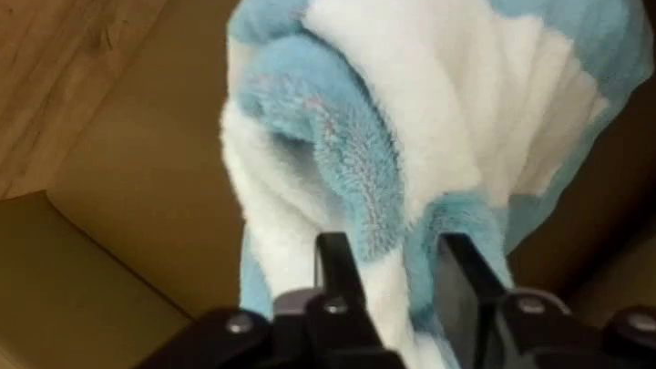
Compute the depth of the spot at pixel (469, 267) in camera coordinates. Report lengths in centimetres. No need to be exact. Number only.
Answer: 15
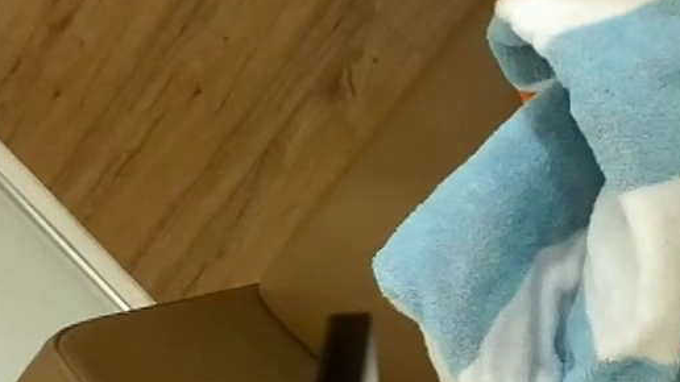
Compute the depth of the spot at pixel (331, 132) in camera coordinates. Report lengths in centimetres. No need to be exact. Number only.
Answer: 125
